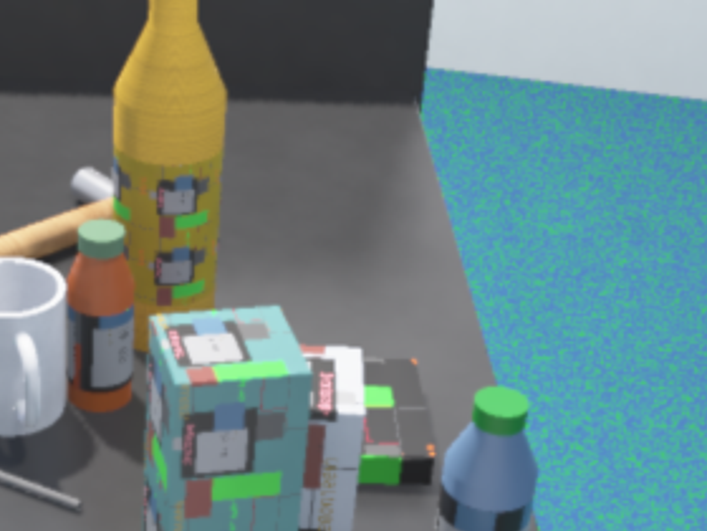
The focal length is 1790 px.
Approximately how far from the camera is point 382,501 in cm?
114.9

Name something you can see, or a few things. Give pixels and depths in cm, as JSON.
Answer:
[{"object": "mug", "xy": [8, 347], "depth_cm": 113.9}]

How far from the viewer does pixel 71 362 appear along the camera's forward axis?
119.6 centimetres

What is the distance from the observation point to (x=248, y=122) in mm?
1623

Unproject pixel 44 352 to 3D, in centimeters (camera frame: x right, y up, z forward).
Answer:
(-20.1, -5.6, 115.5)

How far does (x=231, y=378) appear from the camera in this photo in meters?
0.89

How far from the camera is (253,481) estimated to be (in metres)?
0.92

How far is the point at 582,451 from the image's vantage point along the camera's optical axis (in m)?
2.39

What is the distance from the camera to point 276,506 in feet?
3.06

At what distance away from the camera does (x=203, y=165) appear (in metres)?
1.22
